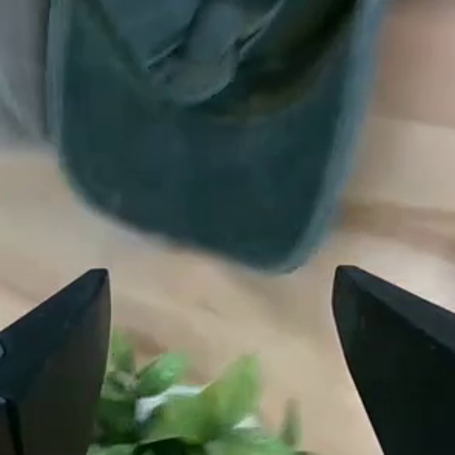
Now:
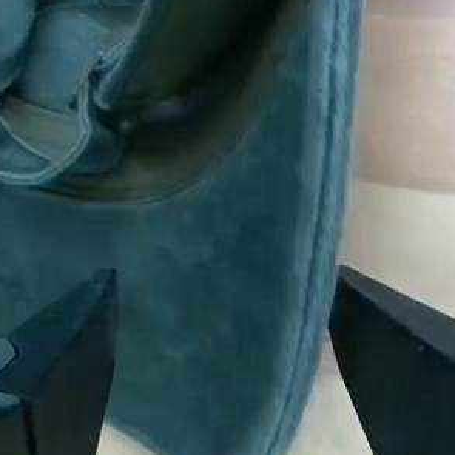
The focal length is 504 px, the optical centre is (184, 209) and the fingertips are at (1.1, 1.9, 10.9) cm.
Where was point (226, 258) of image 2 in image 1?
[299, 150]
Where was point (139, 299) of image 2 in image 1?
[247, 173]
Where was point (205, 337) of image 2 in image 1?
[282, 194]
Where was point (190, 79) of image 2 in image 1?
[293, 51]
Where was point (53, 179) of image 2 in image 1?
[201, 102]
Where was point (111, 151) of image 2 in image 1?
[240, 87]
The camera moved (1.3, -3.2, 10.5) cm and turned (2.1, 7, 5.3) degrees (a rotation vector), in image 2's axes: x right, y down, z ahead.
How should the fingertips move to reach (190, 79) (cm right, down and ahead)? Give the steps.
In image 1: (293, 51)
Lens distortion: small, but the shift is too small to rely on once the turn is undone
Depth ≈ 13.6 cm
Right of the camera = (x - centre x) · depth / focal length = (190 - 184) · 13.6 / 504 = 0.2 cm
Down from the camera = (y - centre y) · depth / focal length = (79 - 209) · 13.6 / 504 = -3.5 cm
From the fingertips = (right, down, depth) - fingertips = (0.2, -3.5, 13.6) - (1.1, 1.9, 10.9) = (-0.9, -5.4, 2.7) cm
Would the fingertips close on that exact spot? no
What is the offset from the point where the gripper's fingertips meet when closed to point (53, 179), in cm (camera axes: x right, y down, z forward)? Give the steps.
In image 1: (201, 102)
Lens distortion: small
Corrected for the turn = (201, 102) rotated by (-2.1, -7, -5.3) degrees = (130, 122)
Shift in x = 130 - 53 = 77 px
Pixels from centre = 130 - 184 = -54 px
Depth = (focal length · move right - pixels from centre · move ahead) / shift = (504 · 1.3 - (-54) · 10.5) / 77 = (655.2 - (-567)) / 77 = 1222.2 / 77 = 15.9 cm
Right of the camera = (x - centre x) · depth / focal length = (53 - 184) · 15.9 / 504 = -4.1 cm
Down from the camera = (y - centre y) · depth / focal length = (179 - 209) · 15.9 / 504 = -0.9 cm
From the fingertips = (right, down, depth) - fingertips = (-4.1, -0.9, 15.9) - (1.1, 1.9, 10.9) = (-5.2, -2.8, 5.0) cm
Would the fingertips close on that exact spot? no
